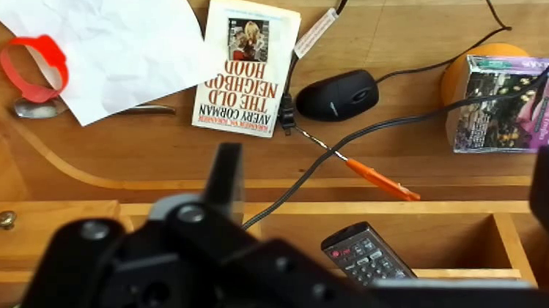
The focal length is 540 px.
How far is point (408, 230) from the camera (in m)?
0.60
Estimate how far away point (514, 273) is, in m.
0.52
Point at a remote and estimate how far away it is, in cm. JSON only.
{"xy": [356, 248], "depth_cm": 47.8}
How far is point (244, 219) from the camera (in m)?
0.61
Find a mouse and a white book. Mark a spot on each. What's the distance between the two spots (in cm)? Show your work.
Mouse: pixel (340, 96), depth ≈ 66.3 cm
White book: pixel (252, 28), depth ≈ 62.8 cm
Gap in the image plane ≈ 13.2 cm
Depth gap = 66.3 − 62.8 = 3.5 cm
Straight-line distance = √(gap in the image plane² + depth gap²) = √(13.2² + 3.5²) = 13.7 cm
